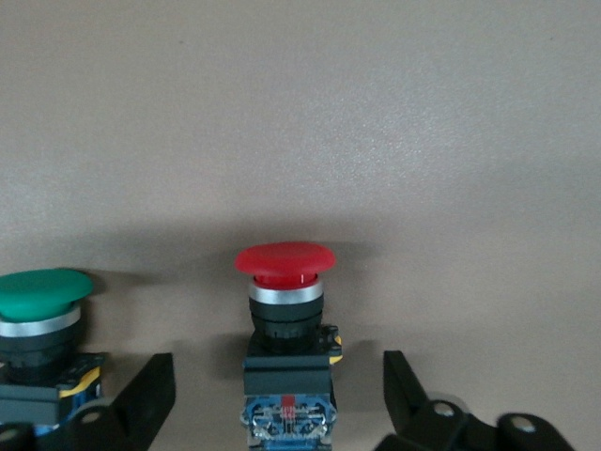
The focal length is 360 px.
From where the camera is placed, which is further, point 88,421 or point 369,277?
point 369,277

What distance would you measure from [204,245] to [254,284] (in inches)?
1.36

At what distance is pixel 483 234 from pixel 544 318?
0.160 feet

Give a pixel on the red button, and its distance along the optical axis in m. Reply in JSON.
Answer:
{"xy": [285, 267], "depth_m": 0.136}

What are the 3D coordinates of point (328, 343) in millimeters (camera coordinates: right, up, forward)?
(10, -48, 148)

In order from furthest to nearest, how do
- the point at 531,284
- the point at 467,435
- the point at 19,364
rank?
1. the point at 531,284
2. the point at 19,364
3. the point at 467,435

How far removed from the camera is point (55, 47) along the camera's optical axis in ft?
0.504

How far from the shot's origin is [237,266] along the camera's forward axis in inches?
5.56

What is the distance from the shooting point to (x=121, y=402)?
0.375 ft

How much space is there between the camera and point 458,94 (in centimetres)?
15.5

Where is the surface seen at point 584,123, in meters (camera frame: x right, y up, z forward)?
(0.122, 0.045, 0.156)

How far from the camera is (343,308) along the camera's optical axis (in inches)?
6.46

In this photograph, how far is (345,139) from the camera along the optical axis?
0.157 metres

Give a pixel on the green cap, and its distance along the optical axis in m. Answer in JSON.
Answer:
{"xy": [39, 292], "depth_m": 0.140}

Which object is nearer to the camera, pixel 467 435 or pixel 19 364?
pixel 467 435

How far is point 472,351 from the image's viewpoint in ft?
0.541

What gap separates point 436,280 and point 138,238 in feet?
0.440

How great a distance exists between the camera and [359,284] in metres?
0.163

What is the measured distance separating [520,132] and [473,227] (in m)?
0.045
